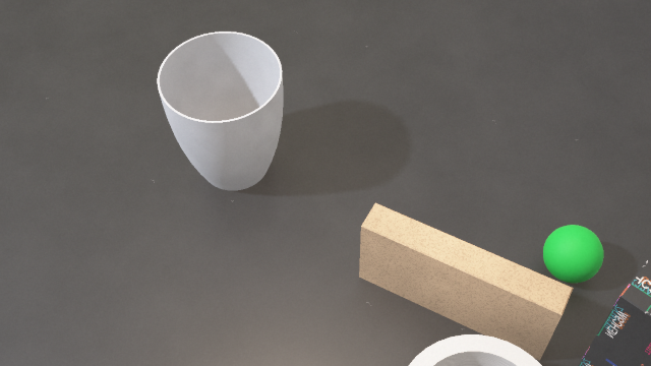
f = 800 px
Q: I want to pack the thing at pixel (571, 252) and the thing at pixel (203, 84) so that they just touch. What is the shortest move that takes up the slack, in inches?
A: ~8 inches
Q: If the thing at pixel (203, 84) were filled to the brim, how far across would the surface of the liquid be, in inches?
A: ~3 inches
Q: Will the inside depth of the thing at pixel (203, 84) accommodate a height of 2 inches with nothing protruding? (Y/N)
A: Y
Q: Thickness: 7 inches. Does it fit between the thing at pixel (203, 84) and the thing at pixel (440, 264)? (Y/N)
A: N
